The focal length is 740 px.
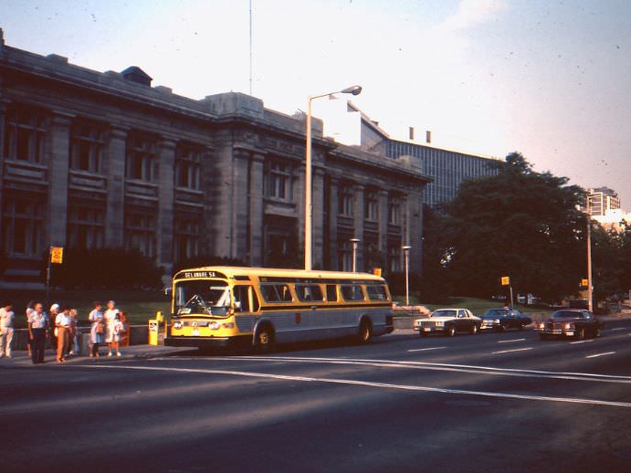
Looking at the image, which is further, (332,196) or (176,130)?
(332,196)

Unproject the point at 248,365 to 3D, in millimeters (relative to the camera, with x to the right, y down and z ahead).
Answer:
(-1767, 3425, 19576)

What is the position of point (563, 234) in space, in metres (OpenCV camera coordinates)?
(24.76, -0.23, 73.95)

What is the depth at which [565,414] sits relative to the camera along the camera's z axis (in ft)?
38.5

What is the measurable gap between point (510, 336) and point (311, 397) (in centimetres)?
2628

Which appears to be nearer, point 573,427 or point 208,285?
point 573,427

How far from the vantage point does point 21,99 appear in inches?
1610

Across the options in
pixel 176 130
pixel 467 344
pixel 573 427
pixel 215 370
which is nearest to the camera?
pixel 573 427

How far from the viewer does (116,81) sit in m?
46.3

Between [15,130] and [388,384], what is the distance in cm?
3295

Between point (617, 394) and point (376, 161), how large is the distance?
5872 centimetres

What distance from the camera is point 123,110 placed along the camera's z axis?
47.1 metres

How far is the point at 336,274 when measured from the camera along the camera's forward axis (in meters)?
30.0

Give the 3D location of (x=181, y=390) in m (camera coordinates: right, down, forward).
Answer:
(-2.54, 2.91, 13.97)

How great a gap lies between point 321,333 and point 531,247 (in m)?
48.4

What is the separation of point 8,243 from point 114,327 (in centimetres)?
2023

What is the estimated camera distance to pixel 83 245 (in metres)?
44.8

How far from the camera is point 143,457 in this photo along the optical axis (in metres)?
8.11

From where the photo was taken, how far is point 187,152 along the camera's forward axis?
52750 mm

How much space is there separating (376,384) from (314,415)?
169 inches

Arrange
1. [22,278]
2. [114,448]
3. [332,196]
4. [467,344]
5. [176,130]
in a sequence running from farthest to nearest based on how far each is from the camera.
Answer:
[332,196], [176,130], [22,278], [467,344], [114,448]

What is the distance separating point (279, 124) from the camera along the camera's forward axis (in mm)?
56225

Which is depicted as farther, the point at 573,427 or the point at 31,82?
the point at 31,82
